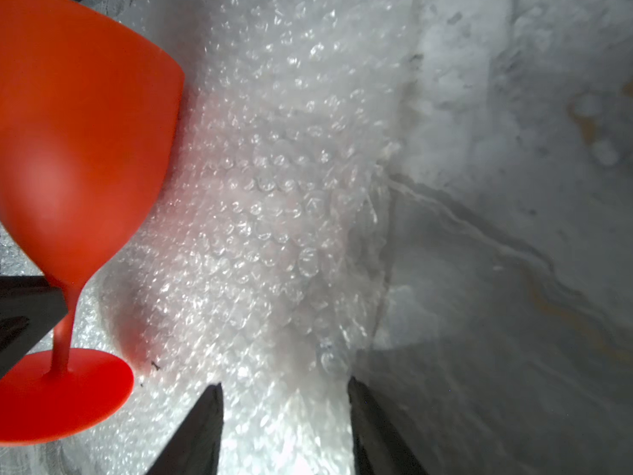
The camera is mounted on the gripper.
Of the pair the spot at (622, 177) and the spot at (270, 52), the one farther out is the spot at (270, 52).
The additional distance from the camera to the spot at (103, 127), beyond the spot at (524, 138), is 31 mm.
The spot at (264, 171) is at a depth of 123 mm.
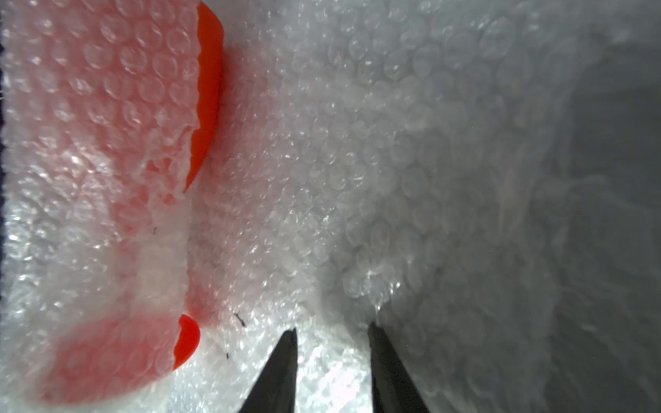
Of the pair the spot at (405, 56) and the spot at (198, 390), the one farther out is the spot at (198, 390).
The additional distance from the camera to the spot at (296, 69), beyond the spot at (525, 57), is 51 mm.
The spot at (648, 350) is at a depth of 58 mm.
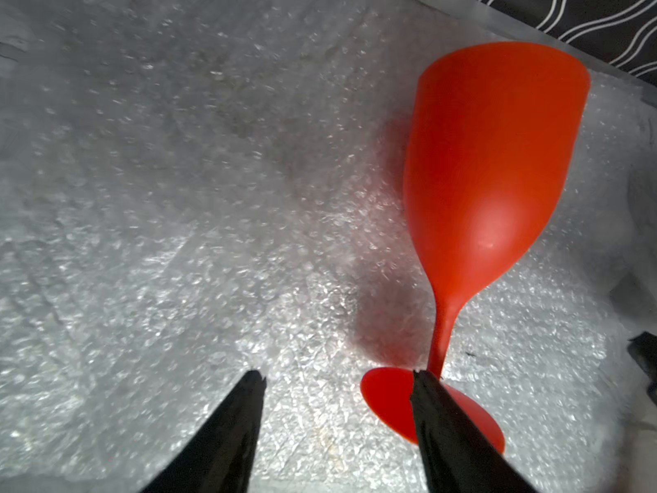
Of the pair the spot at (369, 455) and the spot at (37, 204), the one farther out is the spot at (369, 455).
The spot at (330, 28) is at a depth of 171 mm.
